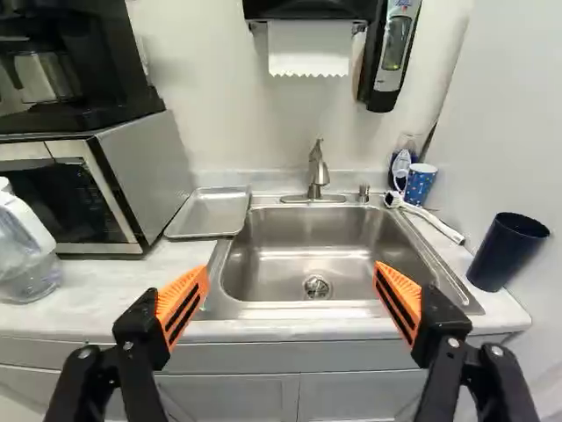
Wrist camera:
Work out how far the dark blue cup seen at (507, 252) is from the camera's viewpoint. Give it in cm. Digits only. 41.2
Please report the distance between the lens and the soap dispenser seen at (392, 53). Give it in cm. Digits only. 58.3
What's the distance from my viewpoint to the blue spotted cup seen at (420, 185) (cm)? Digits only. 72.4
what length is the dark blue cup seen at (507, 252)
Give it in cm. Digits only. 18.0
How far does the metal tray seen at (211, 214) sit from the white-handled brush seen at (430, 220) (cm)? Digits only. 75.3
